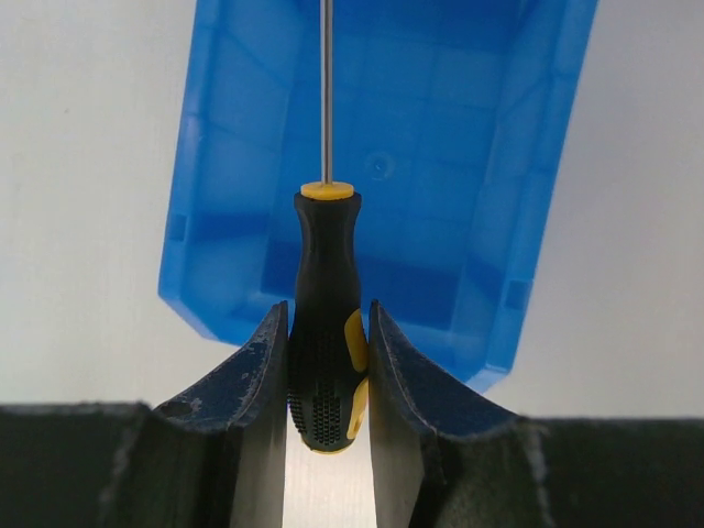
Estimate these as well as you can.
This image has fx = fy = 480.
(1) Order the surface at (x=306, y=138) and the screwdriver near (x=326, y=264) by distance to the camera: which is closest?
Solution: screwdriver near (x=326, y=264)
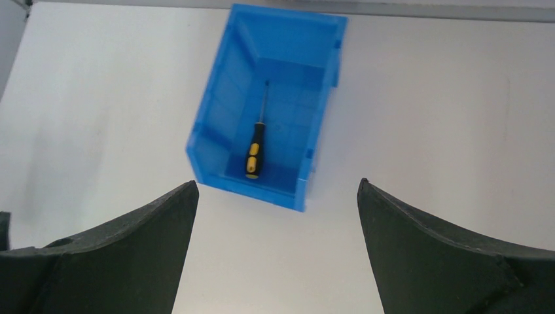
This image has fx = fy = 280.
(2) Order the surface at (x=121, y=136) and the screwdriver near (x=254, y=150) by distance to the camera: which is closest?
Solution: screwdriver near (x=254, y=150)
